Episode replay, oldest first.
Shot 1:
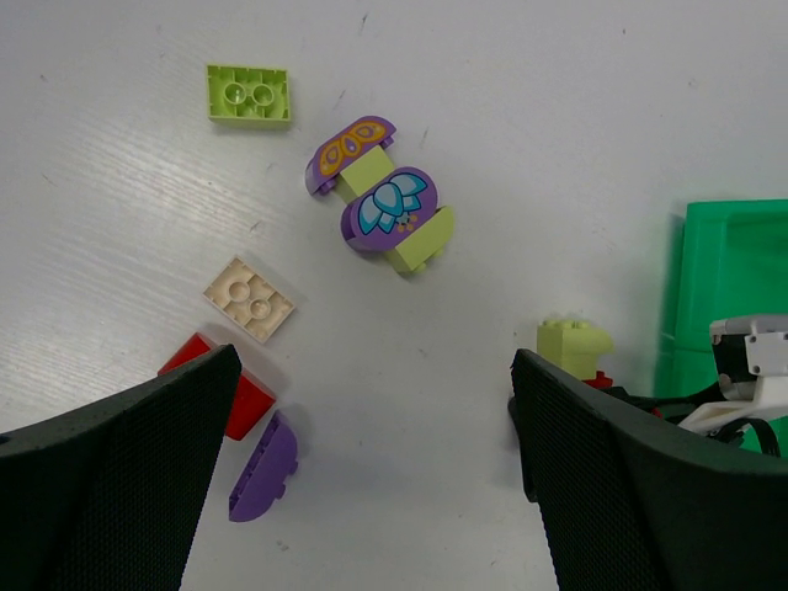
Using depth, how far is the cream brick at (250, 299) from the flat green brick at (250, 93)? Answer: 12.2 centimetres.
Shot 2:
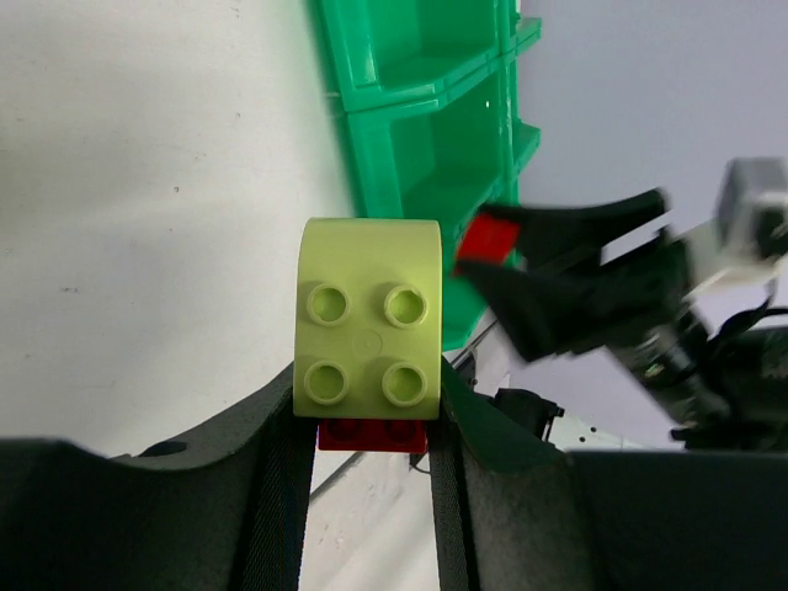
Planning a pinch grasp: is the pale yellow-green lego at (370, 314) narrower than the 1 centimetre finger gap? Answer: No.
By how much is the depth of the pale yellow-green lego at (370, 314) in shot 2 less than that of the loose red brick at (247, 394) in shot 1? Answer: 16.8 centimetres.
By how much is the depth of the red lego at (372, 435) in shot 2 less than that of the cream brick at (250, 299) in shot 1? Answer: 17.3 centimetres.
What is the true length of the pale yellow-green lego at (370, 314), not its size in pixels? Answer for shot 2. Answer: 4.5 centimetres.
